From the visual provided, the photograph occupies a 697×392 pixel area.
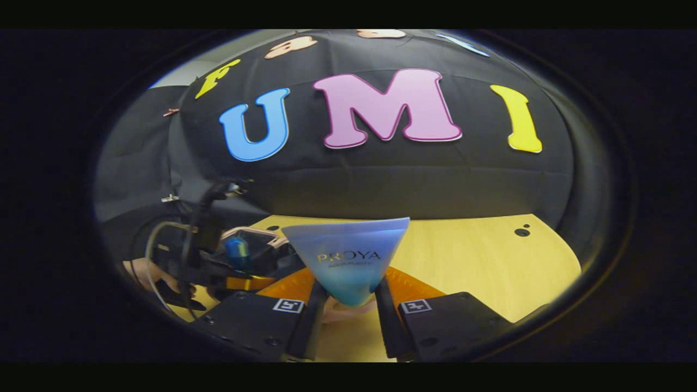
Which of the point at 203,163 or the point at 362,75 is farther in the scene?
the point at 203,163

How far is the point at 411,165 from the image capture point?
0.447 metres

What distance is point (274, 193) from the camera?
631mm

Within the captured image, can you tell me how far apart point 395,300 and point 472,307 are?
0.145ft

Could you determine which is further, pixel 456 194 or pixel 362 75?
pixel 456 194

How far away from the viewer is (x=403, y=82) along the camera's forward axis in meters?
0.346

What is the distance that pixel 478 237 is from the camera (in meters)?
0.376

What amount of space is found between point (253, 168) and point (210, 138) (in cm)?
31.6

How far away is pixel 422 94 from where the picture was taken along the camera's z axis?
0.348 m

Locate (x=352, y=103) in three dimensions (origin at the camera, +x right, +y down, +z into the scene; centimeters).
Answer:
(0.9, -29.9, 40.8)

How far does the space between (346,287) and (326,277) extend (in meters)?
0.015

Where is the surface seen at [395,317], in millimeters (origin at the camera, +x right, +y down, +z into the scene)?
(22, 63, 63)

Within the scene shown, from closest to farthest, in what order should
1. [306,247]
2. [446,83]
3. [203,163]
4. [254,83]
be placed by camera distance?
[306,247] → [446,83] → [254,83] → [203,163]

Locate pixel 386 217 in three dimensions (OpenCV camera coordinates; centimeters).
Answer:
(12.3, 6.4, 56.5)

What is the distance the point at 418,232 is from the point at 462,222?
16.3 centimetres

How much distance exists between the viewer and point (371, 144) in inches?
17.59

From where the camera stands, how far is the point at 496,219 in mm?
430

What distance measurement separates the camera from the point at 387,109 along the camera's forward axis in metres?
0.391

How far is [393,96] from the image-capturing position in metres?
0.373

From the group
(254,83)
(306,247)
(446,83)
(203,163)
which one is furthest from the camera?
(203,163)

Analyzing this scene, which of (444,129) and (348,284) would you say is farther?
(444,129)

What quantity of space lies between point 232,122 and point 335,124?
0.418 m

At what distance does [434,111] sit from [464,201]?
0.311 metres
